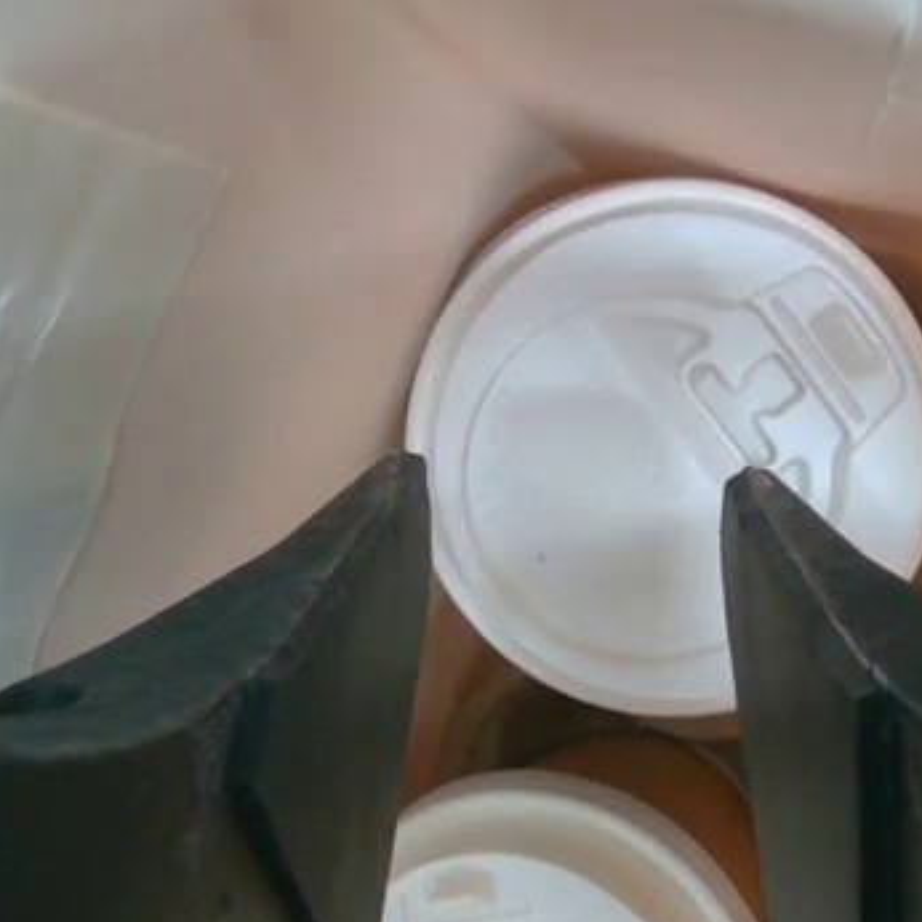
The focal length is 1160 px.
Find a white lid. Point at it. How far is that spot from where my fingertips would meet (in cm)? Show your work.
Where the fingertips would meet: at (572, 493), depth ≈ 14.9 cm
White lid: at (678, 339), depth ≈ 17.1 cm
Ahead = object depth − fingertip depth = 17.1 − 14.9 = 2.2 cm
Right of the fingertips ≈ 1.5 cm
Down from the fingertips ≈ -2.0 cm
Distance = √(ahead² + right² + down²) = √(2.2² + 1.5² + (-2.0)²) = 3.3 cm
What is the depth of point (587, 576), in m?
0.171
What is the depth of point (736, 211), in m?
0.170
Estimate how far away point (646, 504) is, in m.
0.171
